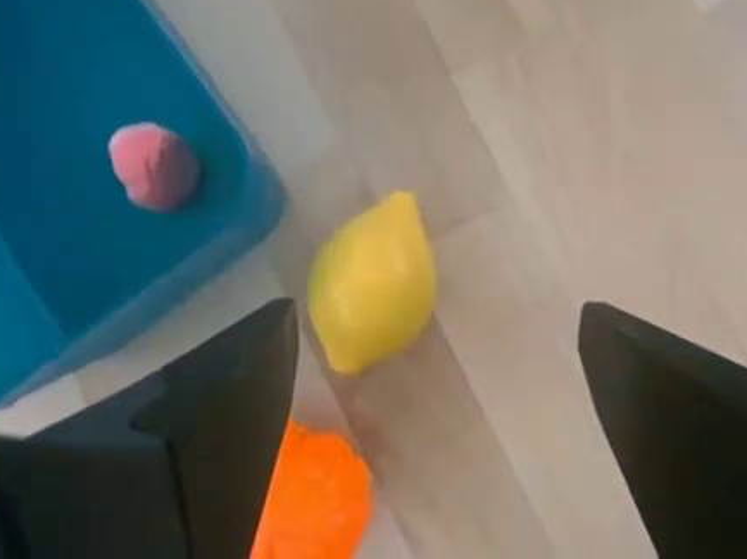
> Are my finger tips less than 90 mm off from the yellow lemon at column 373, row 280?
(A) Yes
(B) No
A
